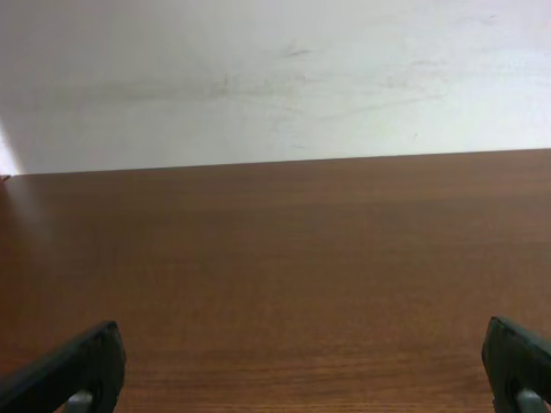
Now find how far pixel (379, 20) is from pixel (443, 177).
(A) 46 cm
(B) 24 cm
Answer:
(B) 24 cm
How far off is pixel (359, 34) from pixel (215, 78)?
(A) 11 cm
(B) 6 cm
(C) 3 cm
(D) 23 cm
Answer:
(D) 23 cm
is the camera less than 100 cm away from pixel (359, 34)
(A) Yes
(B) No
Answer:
(A) Yes
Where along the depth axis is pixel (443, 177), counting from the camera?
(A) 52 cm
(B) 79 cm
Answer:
(A) 52 cm
